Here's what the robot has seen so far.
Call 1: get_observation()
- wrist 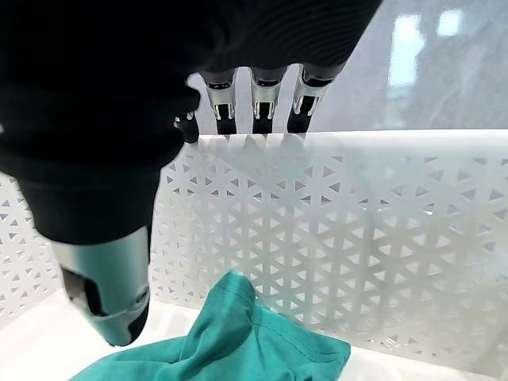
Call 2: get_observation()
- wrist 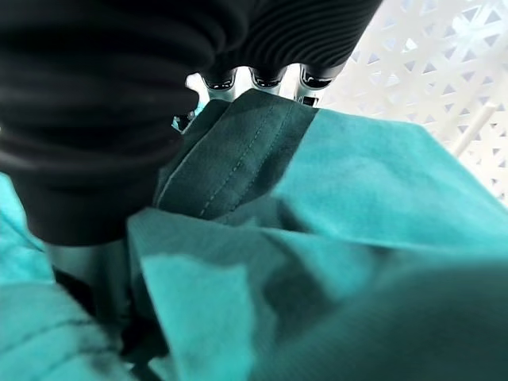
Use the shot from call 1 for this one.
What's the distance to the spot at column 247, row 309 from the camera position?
19.1 centimeters
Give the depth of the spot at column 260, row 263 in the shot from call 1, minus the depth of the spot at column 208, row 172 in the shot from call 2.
10.4 centimeters
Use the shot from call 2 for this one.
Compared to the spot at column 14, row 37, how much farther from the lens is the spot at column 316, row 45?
3.0 centimeters
